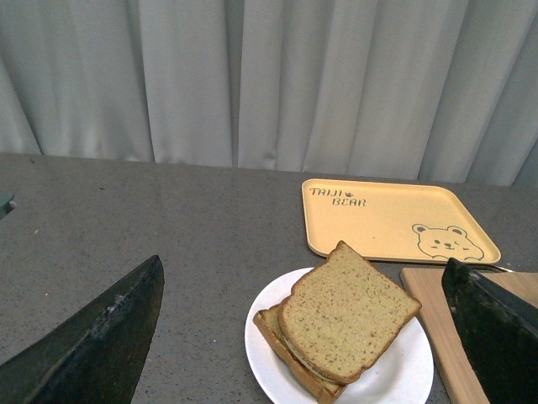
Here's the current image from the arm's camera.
Measure how far the plate near (400,378) is from the gripper's fingertips. (Unit: inches) -> 12.1 inches
